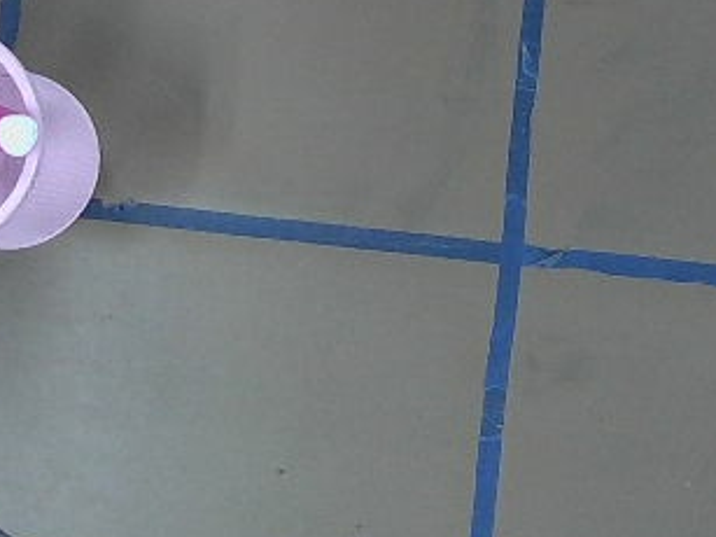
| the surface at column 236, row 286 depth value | 500 millimetres |
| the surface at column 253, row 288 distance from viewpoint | 500 millimetres |
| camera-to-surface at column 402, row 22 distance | 497 millimetres |
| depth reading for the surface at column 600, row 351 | 495 millimetres |
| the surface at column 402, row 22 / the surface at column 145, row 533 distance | 261 millimetres |
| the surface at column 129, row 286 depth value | 502 millimetres |
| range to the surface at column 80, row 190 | 486 millimetres |
